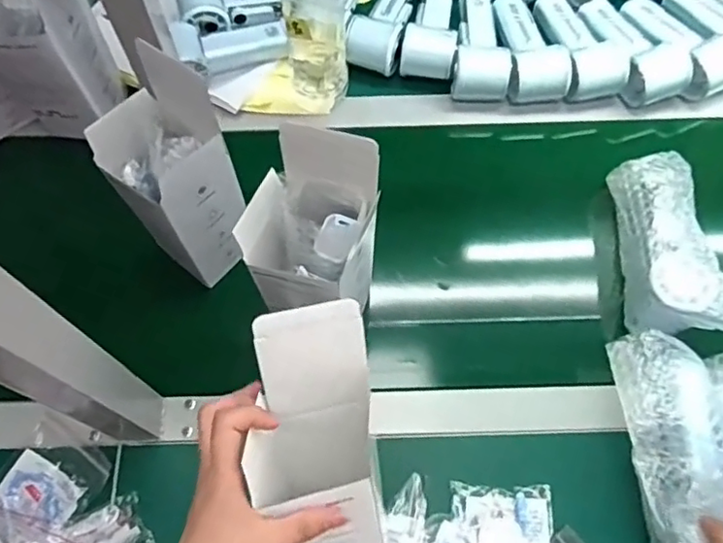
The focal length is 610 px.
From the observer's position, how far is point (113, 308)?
0.661 metres

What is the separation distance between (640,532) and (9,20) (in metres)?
0.711

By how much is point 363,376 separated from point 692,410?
0.971 ft

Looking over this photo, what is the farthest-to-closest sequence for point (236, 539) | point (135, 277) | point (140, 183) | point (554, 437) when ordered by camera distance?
point (135, 277) → point (554, 437) → point (140, 183) → point (236, 539)

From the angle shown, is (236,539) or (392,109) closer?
(236,539)

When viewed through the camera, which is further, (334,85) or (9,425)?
(334,85)

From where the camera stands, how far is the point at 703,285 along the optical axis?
558 millimetres

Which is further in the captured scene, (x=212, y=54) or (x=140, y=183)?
(x=212, y=54)

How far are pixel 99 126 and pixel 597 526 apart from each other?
52.8 cm

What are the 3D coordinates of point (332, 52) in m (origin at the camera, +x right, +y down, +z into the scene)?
(-0.031, -0.229, 0.640)

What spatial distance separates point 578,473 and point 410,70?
1.491ft

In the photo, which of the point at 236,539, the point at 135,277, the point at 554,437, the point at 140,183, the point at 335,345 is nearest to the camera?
the point at 236,539

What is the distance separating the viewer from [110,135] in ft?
1.564

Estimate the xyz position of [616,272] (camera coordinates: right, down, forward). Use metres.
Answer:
(0.262, 0.001, 0.631)

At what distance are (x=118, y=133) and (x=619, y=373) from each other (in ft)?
1.524

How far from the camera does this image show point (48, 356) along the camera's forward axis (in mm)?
353

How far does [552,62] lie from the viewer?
666 millimetres

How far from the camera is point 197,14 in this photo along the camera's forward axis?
2.244 ft

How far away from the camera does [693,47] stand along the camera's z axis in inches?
27.14

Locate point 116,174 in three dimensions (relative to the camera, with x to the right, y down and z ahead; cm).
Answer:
(-20.0, -7.9, 49.5)

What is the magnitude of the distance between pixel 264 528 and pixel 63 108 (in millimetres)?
497

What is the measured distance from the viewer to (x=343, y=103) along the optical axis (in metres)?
0.704

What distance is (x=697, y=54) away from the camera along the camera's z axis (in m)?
0.672
